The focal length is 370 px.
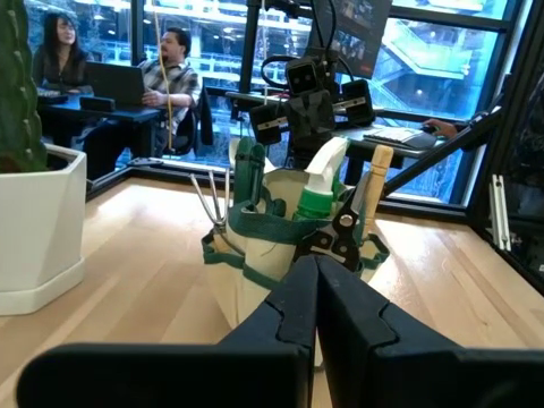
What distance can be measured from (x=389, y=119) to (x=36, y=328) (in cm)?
349.5

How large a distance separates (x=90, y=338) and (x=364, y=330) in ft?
1.100

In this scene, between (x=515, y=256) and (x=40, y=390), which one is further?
(x=515, y=256)

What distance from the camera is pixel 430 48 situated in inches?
127.42

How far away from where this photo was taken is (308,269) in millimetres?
93

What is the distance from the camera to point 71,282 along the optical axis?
392 millimetres

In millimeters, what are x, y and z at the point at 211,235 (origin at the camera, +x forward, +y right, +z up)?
(346, -57, -29)

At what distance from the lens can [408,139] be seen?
119.8 cm

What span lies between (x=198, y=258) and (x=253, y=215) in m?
0.230

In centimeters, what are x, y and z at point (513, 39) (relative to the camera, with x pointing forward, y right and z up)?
(302.6, 203.3, 138.6)

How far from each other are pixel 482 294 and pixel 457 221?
0.296 metres

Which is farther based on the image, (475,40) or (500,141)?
(475,40)

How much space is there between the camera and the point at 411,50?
3.253 m

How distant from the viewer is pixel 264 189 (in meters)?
0.388

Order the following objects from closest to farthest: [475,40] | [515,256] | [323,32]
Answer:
[515,256], [323,32], [475,40]

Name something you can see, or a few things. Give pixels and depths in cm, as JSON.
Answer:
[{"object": "table", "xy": [145, 244], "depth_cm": 51.1}]

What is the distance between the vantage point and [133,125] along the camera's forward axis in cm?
230.5

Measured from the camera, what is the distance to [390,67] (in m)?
3.312
